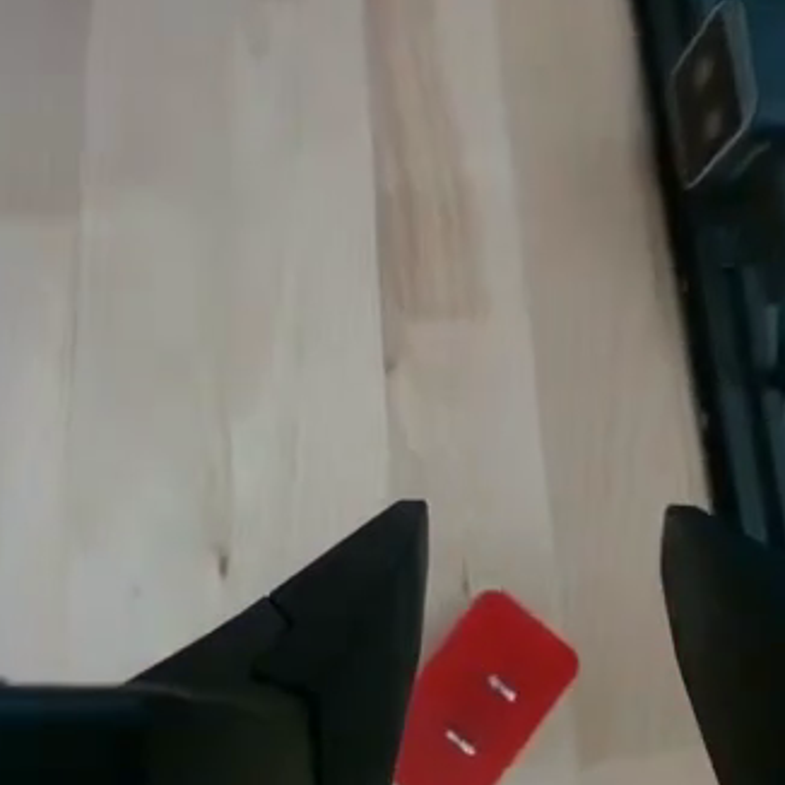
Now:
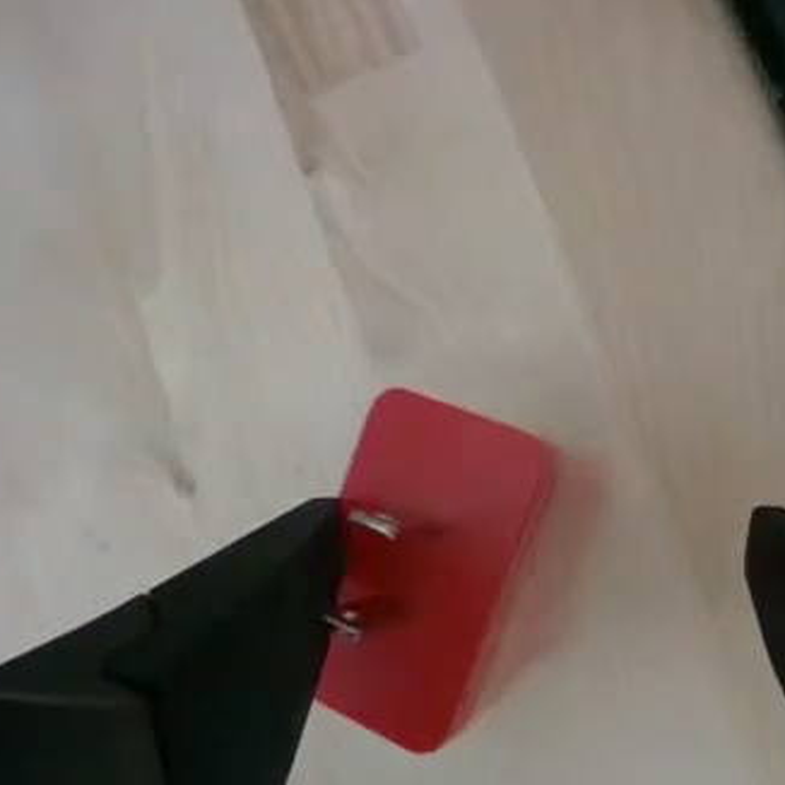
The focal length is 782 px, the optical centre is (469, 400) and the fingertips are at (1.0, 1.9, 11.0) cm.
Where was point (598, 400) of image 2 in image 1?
[544, 589]
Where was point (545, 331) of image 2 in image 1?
[520, 529]
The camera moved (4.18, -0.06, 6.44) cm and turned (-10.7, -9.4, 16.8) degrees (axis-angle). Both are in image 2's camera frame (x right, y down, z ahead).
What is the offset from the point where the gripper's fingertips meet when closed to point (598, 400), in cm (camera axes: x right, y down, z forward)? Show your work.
Match in image 1: (544, 589)
Lens distortion: small
Without the rotation = (544, 589) rotated by (10.7, 9.4, -16.8) degrees = (703, 396)
Disparity in x = 703 - 598 = 105 px
Pixels from centre = 703 - 469 = 234 px
Depth = (focal length * move right - pixels from centre * move ahead) / disparity = (782 * 4.18 - 234 * 6.44) / 105 = (3268.76 - 1506.96) / 105 = 1761.8 / 105 = 16.8 cm
Right of the camera = (x - centre x) * depth / focal length = (598 - 469) * 16.8 / 782 = 2.8 cm
Down from the camera = (y - centre y) * depth / focal length = (400 - 400) * 16.8 / 782 = 0.0 cm
Offset = (right, down, depth) - fingertips = (2.8, 0.0, 16.8) - (1.0, 1.9, 11.0) = (1.8, -1.9, 5.8) cm
Between the fingers? no
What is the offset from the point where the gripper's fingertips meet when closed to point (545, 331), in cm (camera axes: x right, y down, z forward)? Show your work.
Match in image 1: (520, 529)
Lens distortion: small
Without the rotation = (520, 529) rotated by (10.7, 9.4, -16.8) degrees = (663, 346)
Disparity in x = 663 - 545 = 118 px
Pixels from centre = 663 - 469 = 194 px
Depth = (focal length * move right - pixels from centre * move ahead) / disparity = (782 * 4.18 - 194 * 6.44) / 118 = (3268.76 - 1249.36) / 118 = 2019.4 / 118 = 17.1 cm
Right of the camera = (x - centre x) * depth / focal length = (545 - 469) * 17.1 / 782 = 1.7 cm
Down from the camera = (y - centre y) * depth / focal length = (331 - 400) * 17.1 / 782 = -1.5 cm
Offset = (right, down, depth) - fingertips = (1.7, -1.5, 17.1) - (1.0, 1.9, 11.0) = (0.7, -3.4, 6.1) cm
Between the fingers? no
